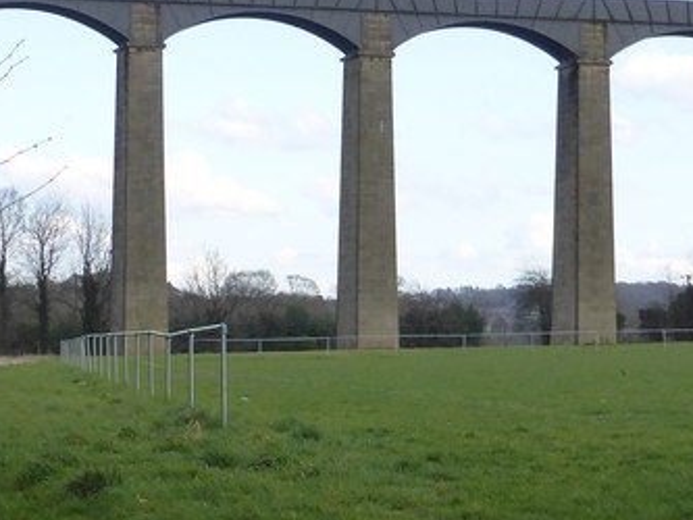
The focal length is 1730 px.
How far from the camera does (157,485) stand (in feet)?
36.2

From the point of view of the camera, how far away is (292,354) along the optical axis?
56.8 m

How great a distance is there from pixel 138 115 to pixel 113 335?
34.9m

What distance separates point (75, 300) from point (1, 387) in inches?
1894

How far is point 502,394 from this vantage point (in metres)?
23.8

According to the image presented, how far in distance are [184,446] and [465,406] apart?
7813mm

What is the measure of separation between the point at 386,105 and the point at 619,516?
2135 inches

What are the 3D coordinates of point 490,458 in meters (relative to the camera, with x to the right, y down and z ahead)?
(1.05, 1.45, 12.54)

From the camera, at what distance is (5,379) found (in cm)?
3345

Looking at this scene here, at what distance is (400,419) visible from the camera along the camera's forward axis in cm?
1763

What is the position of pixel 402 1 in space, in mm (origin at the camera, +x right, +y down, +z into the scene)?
(2089, -9505, 64116)

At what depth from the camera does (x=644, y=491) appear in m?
10.5

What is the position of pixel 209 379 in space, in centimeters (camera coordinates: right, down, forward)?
(-211, 185, 2681)

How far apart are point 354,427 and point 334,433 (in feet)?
4.70

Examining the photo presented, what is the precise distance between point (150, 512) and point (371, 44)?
177ft

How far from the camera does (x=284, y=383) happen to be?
2993 centimetres

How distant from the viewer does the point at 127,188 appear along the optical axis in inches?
2393

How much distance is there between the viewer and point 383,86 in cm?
6353
